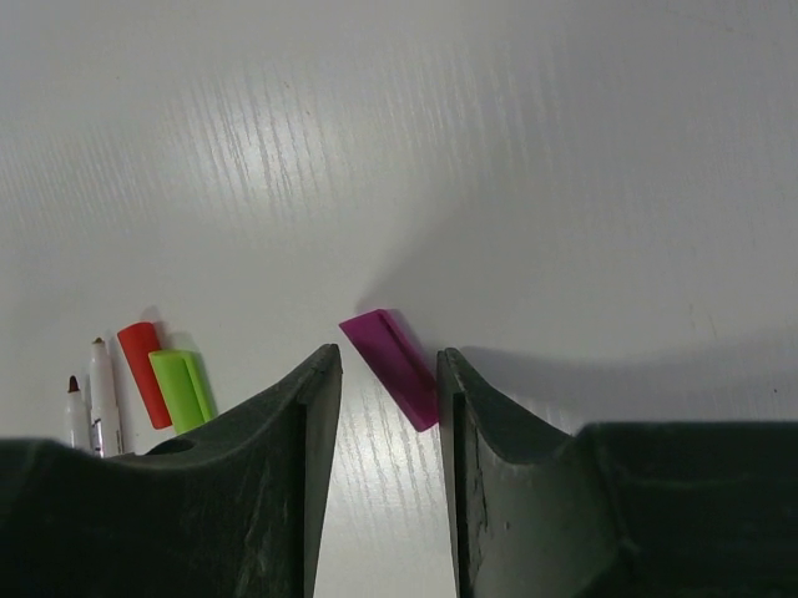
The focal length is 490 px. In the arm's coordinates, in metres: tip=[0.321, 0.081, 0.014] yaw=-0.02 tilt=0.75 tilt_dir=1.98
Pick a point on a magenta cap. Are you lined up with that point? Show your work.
Magenta cap: at (375, 333)
Spot straight below the gripper: (398, 350)
Gap right in the picture ~ -0.007 m
Gap up in the picture ~ 0.005 m
Picture right, in the arm's axes = (cos(yaw), sin(yaw)) = (cos(-0.02), sin(-0.02)) = (1.000, -0.020)
Picture up, in the arm's axes = (-sin(yaw), cos(yaw)) = (0.020, 1.000)
Move = gap right * picture right + gap up * picture up = -0.007 * (1.000, -0.020) + 0.005 * (0.020, 1.000) = (-0.007, 0.005) m
Goal = tip + move = (0.321, 0.081) + (-0.007, 0.005) = (0.314, 0.086) m
Distance to move = sqrt((-0.007)**2 + 0.005**2) = 0.009 m
Lined up (within 0.02 m)? 0.009 < 0.02, so yes
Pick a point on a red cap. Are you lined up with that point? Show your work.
Red cap: at (137, 339)
Spot straight below the gripper: (398, 350)
Gap right in the picture ~ -0.105 m
Gap up in the picture ~ -0.008 m (as if seen from straight overhead; perspective puts the point's pixel above the landing spot)
Picture right, in the arm's axes = (cos(yaw), sin(yaw)) = (cos(-0.02), sin(-0.02)) = (1.000, -0.020)
Picture up, in the arm's axes = (-sin(yaw), cos(yaw)) = (0.020, 1.000)
Move = gap right * picture right + gap up * picture up = -0.105 * (1.000, -0.020) + (-0.008) * (0.020, 1.000) = (-0.105, -0.006) m
Goal = tip + move = (0.321, 0.081) + (-0.105, -0.006) = (0.216, 0.075) m
Distance to move = sqrt((-0.105)**2 + (-0.006)**2) = 0.105 m
Lined up (within 0.02 m)? 0.105 >= 0.02, so no
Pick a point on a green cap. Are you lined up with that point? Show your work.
Green cap: at (176, 368)
Spot straight below the gripper: (398, 350)
Gap right in the picture ~ -0.089 m
Gap up in the picture ~ -0.018 m
Picture right, in the arm's axes = (cos(yaw), sin(yaw)) = (cos(-0.02), sin(-0.02)) = (1.000, -0.020)
Picture up, in the arm's axes = (-sin(yaw), cos(yaw)) = (0.020, 1.000)
Move = gap right * picture right + gap up * picture up = -0.089 * (1.000, -0.020) + (-0.018) * (0.020, 1.000) = (-0.089, -0.016) m
Goal = tip + move = (0.321, 0.081) + (-0.089, -0.016) = (0.232, 0.065) m
Distance to move = sqrt((-0.089)**2 + (-0.016)**2) = 0.090 m
Lined up (within 0.02 m)? 0.090 >= 0.02, so no
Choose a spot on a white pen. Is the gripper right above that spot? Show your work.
White pen: at (101, 374)
Spot straight below the gripper: (398, 350)
Gap right in the picture ~ -0.130 m
Gap up in the picture ~ -0.027 m
Picture right, in the arm's axes = (cos(yaw), sin(yaw)) = (cos(-0.02), sin(-0.02)) = (1.000, -0.020)
Picture up, in the arm's axes = (-sin(yaw), cos(yaw)) = (0.020, 1.000)
Move = gap right * picture right + gap up * picture up = -0.130 * (1.000, -0.020) + (-0.027) * (0.020, 1.000) = (-0.131, -0.024) m
Goal = tip + move = (0.321, 0.081) + (-0.131, -0.024) = (0.190, 0.057) m
Distance to move = sqrt((-0.131)**2 + (-0.024)**2) = 0.133 m
Lined up (within 0.02 m)? 0.133 >= 0.02, so no
